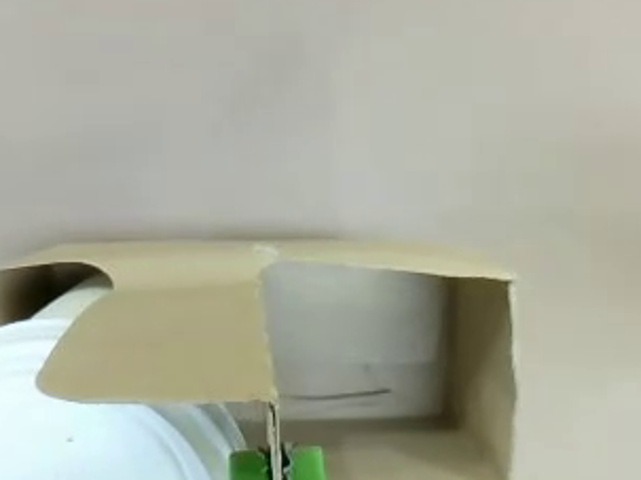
Find the distance between pixel <267, 149> and the camera. (Unit: mm)
433 mm
Checking: how far is pixel <398, 24> from my camera right now? (Unit: mm)
451 mm
i need the depth for pixel <138, 434>
(Unit: mm)
213 mm
How far into the scene is pixel <1, 265>, counting from the camera? (Unit: mm)
396 mm
Tell me the distance from the viewpoint to pixel <548, 383>. (Unit: mm)
479 mm
600 mm — is pixel <187, 60> closer than that to the camera? Return a boolean.
true
What's the camera depth reading for pixel <138, 457>? (Unit: mm)
212 mm
Say how far pixel <187, 60> is from pixel <267, 149>. (Unit: mm)
68 mm
